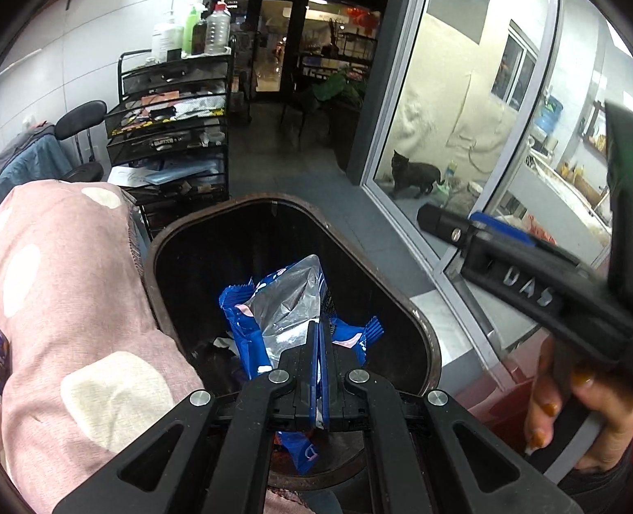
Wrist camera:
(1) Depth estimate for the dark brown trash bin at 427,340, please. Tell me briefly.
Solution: 21.1 centimetres.
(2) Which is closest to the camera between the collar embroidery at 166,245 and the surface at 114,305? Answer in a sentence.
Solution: This photo doesn't show any collar embroidery.
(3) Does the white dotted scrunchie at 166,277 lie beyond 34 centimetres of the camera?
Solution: I don't see the white dotted scrunchie anywhere in the frame.
